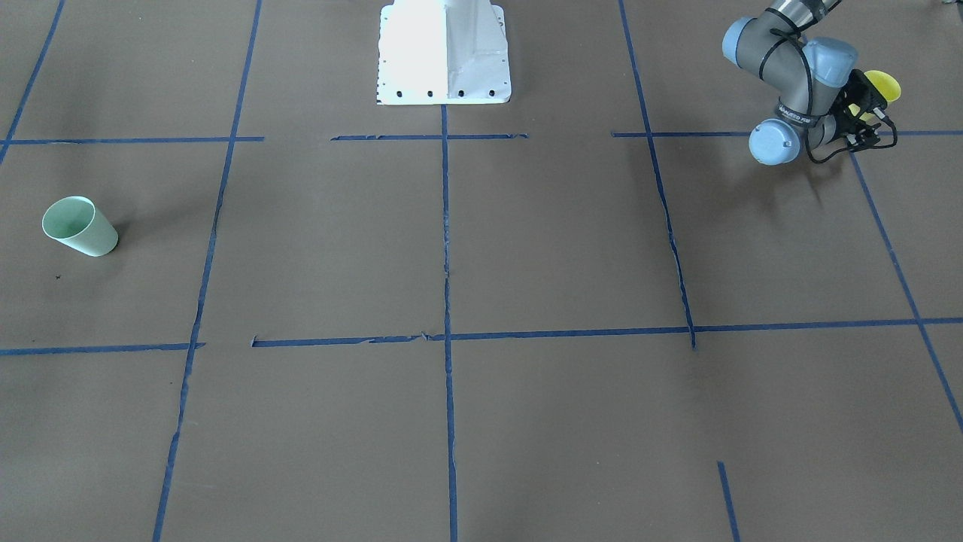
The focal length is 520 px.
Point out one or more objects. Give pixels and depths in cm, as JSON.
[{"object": "white mounting column", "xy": [431, 52], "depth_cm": 99.7}]
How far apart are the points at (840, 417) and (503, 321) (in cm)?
54.6
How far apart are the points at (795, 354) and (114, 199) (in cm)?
119.1
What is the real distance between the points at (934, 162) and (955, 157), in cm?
5.5
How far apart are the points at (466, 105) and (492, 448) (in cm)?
64.5
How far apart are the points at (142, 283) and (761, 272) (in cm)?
105.0
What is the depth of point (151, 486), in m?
0.727
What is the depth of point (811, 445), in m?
0.789
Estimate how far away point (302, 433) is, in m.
0.767
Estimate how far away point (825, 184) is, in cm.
100.3
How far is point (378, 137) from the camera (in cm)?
99.4
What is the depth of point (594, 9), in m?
1.161
